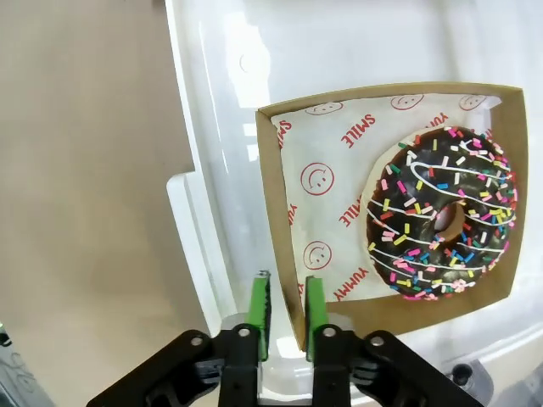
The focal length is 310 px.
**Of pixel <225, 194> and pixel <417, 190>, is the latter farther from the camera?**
nope

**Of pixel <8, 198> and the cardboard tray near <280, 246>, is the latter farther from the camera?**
nope

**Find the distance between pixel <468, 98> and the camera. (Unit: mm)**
approx. 134 mm

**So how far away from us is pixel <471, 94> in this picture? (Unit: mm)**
approx. 130 mm

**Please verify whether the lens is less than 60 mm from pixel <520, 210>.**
nope

